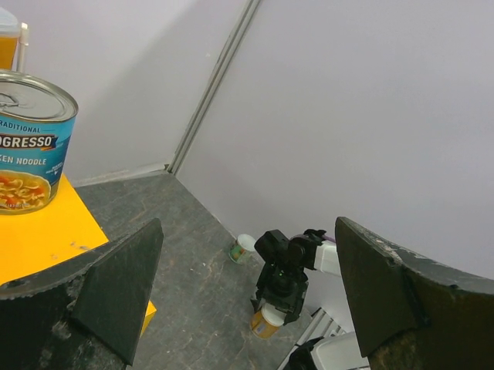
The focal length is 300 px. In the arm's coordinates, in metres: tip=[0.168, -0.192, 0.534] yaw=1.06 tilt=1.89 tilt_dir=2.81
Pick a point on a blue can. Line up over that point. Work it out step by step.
Blue can: pixel (38, 112)
Where the gripper would land: below the image
Gap right in the image ≈ -0.171 m
Gap up in the image ≈ 0.141 m
Image right, in the arm's axes = (cos(yaw), sin(yaw)) = (cos(1.06), sin(1.06)) = (0.489, 0.872)
Image up, in the arm's axes = (-sin(yaw), cos(yaw)) = (-0.872, 0.489)
Move = gap right × image right + gap up × image up = -0.171 × (0.489, 0.872) + 0.141 × (-0.872, 0.489) = (-0.207, -0.080) m
New position = tip + move = (0.168, -0.192) + (-0.207, -0.080) = (-0.039, -0.272) m
Distance to move = √((-0.207)² + (-0.080)²) = 0.222 m
Lined up before moving (within 0.02 m)? 0.222 ≥ 0.02, so no
